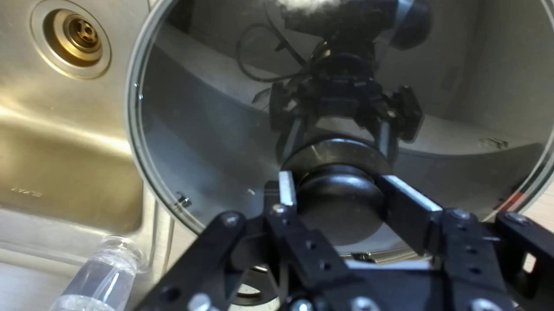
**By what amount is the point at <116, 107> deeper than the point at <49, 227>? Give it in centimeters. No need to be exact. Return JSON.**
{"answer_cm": 8}

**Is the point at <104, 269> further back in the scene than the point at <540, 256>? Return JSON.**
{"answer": true}

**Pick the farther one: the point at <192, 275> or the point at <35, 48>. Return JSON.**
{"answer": "point at <35, 48>"}

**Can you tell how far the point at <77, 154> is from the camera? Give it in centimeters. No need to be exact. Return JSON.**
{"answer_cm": 57}

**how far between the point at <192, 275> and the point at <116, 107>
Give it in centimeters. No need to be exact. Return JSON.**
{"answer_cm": 56}

